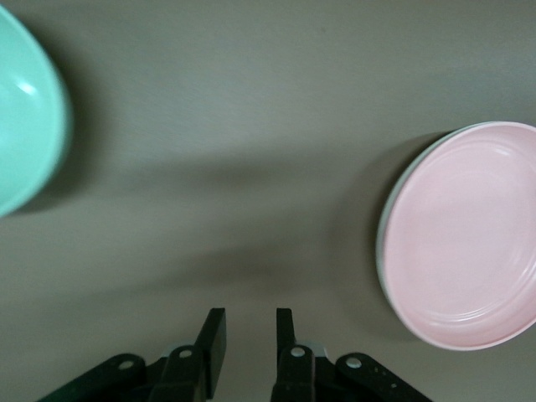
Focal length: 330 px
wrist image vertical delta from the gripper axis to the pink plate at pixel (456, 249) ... Up: 0.011 m.
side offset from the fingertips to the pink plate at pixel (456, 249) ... Right: 0.178 m.
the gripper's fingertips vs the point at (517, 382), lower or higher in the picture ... Higher.
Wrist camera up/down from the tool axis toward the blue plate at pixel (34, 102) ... Up.
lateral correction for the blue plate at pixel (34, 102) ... Left.
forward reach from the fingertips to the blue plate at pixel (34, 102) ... 0.064 m.
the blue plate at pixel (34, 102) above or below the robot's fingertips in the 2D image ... Above.
